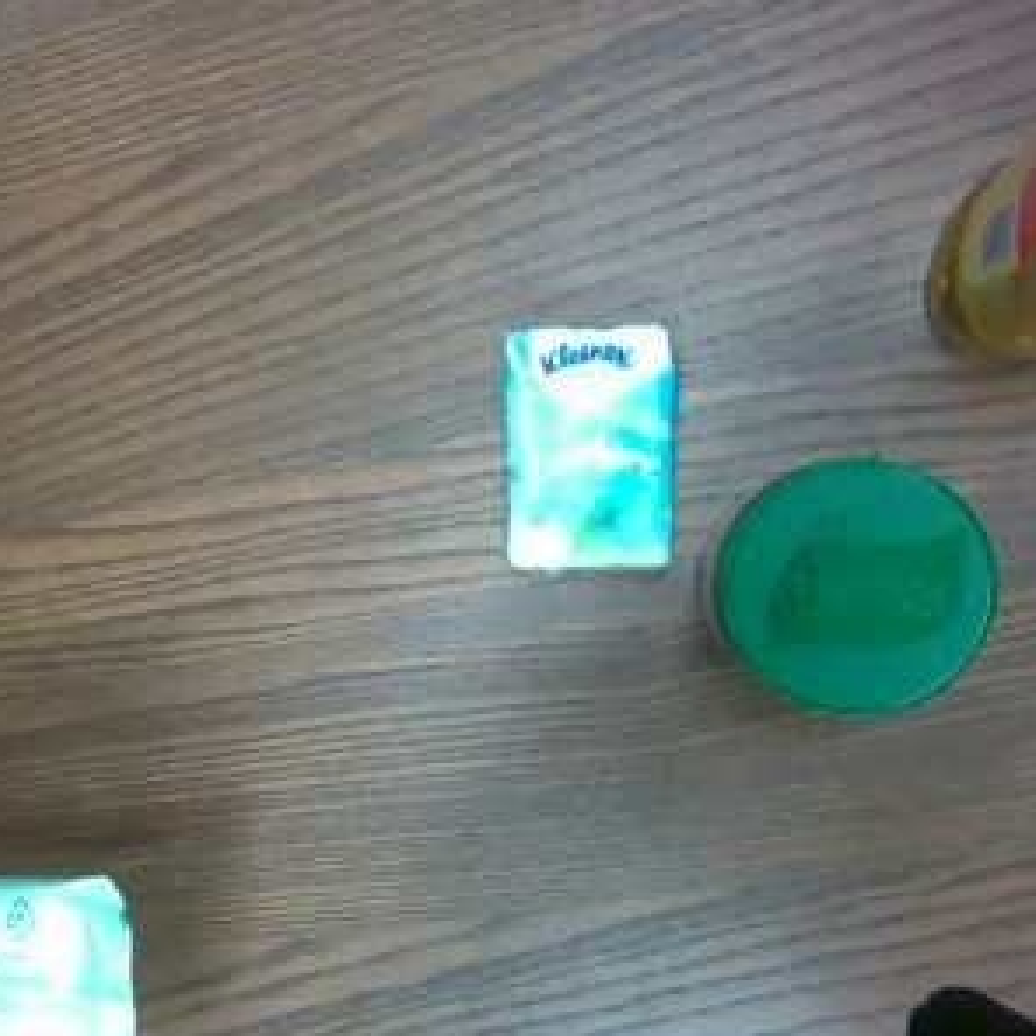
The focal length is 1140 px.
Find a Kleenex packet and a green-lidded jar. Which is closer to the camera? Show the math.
Kleenex packet: pixel (593, 386), depth ≈ 34.9 cm
Green-lidded jar: pixel (848, 572), depth ≈ 28.3 cm
Comparison: 28.3 < 34.9
Closer to the camera: green-lidded jar
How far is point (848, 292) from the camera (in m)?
0.356
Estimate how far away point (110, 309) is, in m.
0.410
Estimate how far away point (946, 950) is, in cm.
36.2
